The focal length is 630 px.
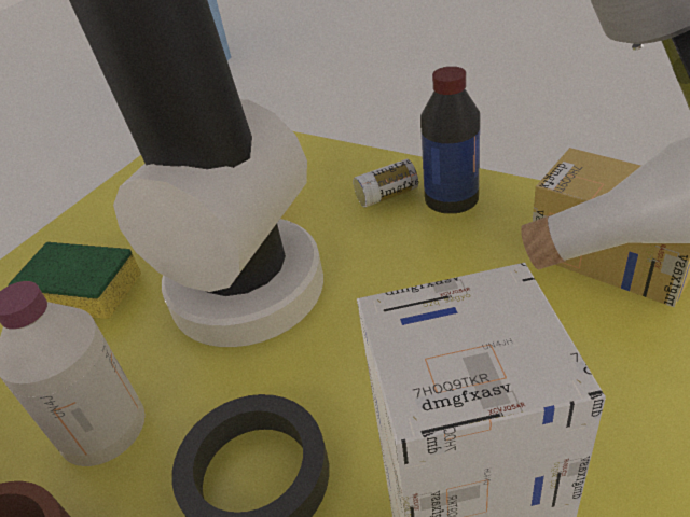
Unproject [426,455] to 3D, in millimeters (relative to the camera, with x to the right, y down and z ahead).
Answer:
(27, 66, 212)

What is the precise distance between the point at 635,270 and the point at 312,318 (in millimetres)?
271

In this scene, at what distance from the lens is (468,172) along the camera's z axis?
1.985ft

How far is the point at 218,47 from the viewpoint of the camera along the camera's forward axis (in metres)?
0.433

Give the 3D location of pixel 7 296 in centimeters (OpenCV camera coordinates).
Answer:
(-21.4, 2.4, 39.8)

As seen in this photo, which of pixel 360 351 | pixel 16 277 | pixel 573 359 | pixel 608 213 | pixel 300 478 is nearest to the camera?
pixel 573 359

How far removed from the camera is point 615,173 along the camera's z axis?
20.47 inches

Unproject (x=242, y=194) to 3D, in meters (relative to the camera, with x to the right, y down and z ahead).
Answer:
(-0.076, -0.047, 0.461)

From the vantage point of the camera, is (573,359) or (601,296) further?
(601,296)

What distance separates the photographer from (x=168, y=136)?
43.3 centimetres

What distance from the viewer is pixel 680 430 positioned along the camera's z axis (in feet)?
1.403

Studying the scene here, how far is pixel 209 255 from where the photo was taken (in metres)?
0.473

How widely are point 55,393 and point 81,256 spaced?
22.4cm

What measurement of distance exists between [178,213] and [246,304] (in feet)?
0.349

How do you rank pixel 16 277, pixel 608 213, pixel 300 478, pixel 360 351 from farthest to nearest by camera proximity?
pixel 16 277
pixel 360 351
pixel 300 478
pixel 608 213

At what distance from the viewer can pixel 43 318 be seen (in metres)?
0.403

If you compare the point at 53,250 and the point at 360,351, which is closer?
the point at 360,351

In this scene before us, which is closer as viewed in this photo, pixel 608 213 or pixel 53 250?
pixel 608 213

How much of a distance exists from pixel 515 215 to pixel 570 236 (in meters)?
0.252

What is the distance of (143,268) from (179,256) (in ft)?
0.527

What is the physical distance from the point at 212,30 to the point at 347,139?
2.167 metres

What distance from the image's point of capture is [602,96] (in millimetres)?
2562

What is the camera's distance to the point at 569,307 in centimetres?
52.2
